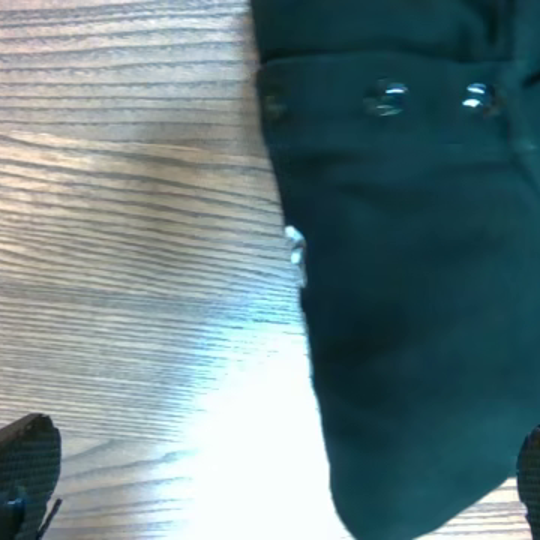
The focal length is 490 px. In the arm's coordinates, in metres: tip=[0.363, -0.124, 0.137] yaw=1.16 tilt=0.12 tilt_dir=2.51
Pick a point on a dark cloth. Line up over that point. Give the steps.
Dark cloth: pixel (525, 194)
Where the gripper would land: (283, 241)
Gap right in the image ~ 0.110 m
Gap up in the image ~ 0.025 m
Image right, in the arm's axes = (cos(yaw), sin(yaw)) = (cos(1.16), sin(1.16)) = (0.399, 0.917)
Image up, in the arm's axes = (-sin(yaw), cos(yaw)) = (-0.917, 0.399)
Move = gap right * image right + gap up * image up = 0.110 * (0.399, 0.917) + 0.025 * (-0.917, 0.399) = (0.021, 0.111) m
Goal = tip + move = (0.363, -0.124) + (0.021, 0.111) = (0.384, -0.013) m
Length of the move = sqrt(0.021**2 + 0.111**2) = 0.113 m
Lined up before the move (within 0.02 m)? 0.113 >= 0.02, so no
